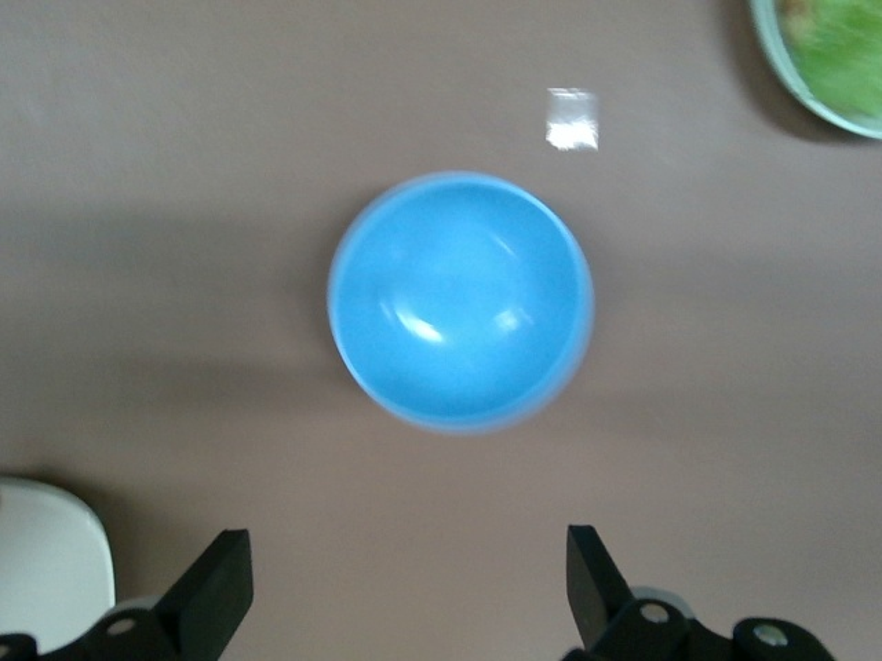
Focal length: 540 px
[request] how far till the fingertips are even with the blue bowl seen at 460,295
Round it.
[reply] 16 centimetres
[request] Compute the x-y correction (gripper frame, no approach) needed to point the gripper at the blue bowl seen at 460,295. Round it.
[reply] right by 2 centimetres / up by 7 centimetres
